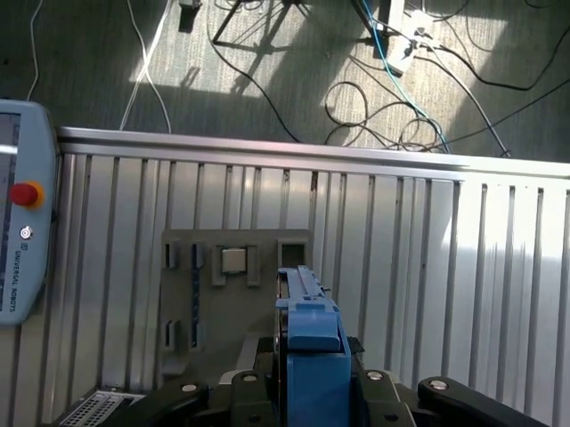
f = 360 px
Along the camera's viewing axis, the spot at (378, 161) is 496mm out.
From where the picture was taken, the pendant @ (22, 241) is about 458mm away.
Between the spot at (453, 134) and the spot at (264, 261), the object deeper in the scene is the spot at (453, 134).
In this image, the depth of the grey fixture @ (233, 294) is roughly 481mm.
The photo places the spot at (35, 255) at a depth of 458mm.
The vector from the grey fixture @ (233, 294) to the pendant @ (22, 241) has a length of 285mm.
The nearer to the camera, of the spot at (476, 381) and the spot at (526, 116), is the spot at (476, 381).
